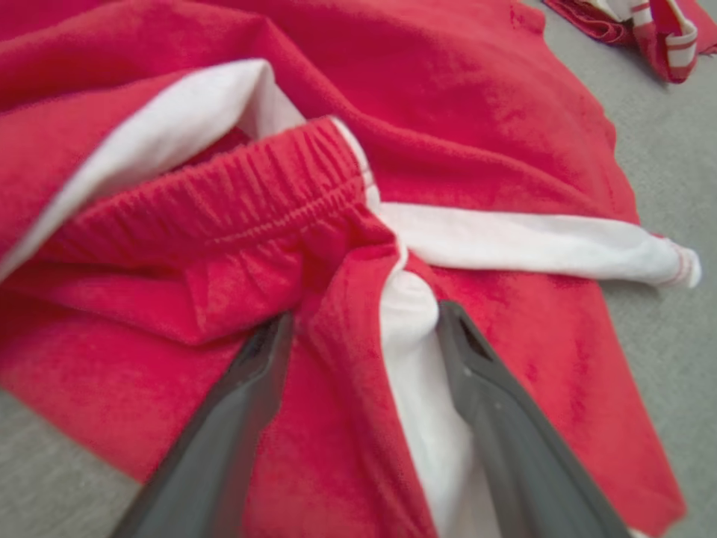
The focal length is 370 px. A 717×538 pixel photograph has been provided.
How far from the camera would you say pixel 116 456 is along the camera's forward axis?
0.08 meters

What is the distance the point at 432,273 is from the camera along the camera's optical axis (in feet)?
0.35

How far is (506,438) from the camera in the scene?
64 millimetres

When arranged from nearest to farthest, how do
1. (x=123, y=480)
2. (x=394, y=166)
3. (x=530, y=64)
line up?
(x=123, y=480) → (x=394, y=166) → (x=530, y=64)

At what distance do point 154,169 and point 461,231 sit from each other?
8.2cm

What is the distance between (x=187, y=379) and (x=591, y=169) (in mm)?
144

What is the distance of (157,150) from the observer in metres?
0.08

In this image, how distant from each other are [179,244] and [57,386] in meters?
0.04

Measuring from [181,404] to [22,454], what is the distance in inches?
1.46

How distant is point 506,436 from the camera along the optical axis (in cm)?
6.5

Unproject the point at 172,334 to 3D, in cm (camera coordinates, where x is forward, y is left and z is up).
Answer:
(8.8, 4.5, -1.6)

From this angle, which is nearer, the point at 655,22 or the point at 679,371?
the point at 679,371

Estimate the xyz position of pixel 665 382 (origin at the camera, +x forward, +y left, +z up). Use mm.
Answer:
(127, -115, -42)

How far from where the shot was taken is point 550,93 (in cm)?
13.0

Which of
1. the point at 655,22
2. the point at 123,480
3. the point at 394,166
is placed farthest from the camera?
the point at 655,22

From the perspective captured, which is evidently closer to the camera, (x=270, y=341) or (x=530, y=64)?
(x=270, y=341)

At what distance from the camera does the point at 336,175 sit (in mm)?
87

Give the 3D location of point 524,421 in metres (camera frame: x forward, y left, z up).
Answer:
(0.065, -0.031, -0.029)

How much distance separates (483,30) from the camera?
0.14 metres

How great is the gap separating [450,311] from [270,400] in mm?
50

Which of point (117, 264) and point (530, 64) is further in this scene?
point (530, 64)

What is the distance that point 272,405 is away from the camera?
0.270 ft

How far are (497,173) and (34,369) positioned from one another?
0.435 feet
